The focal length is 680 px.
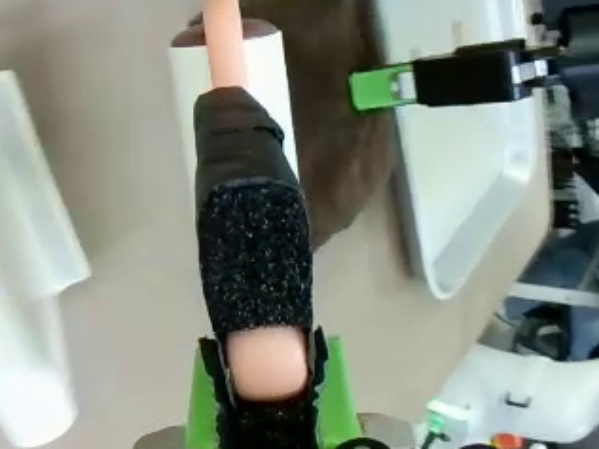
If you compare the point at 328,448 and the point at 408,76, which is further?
the point at 408,76

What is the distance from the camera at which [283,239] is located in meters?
0.105

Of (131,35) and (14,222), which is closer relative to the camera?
(14,222)

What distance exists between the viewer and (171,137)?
1.232 feet

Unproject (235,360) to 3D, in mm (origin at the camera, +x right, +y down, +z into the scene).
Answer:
(-10, 23, 112)

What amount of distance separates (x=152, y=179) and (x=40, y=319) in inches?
5.93

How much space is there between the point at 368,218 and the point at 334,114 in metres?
0.117

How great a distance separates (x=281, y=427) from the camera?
0.118m

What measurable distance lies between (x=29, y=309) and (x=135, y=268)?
0.147 meters

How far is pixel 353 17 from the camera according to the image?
0.478 m

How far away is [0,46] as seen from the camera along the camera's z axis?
28.4 cm

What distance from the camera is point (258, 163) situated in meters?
0.108

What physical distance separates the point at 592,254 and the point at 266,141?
8.197ft

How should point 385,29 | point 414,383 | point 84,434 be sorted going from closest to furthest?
point 84,434, point 385,29, point 414,383

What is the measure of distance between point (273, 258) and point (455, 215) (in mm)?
616

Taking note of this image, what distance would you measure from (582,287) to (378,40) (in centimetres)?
195.8

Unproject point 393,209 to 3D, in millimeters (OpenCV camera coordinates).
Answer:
(82, -13, 591)

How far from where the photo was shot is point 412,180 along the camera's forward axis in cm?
57.0

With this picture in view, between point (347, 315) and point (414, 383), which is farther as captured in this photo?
point (414, 383)

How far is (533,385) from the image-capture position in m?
0.888

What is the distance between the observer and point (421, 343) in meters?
0.663

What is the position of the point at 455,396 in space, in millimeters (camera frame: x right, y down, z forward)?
(224, 244, 937)

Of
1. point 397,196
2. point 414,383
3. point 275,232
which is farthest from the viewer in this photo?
point 414,383
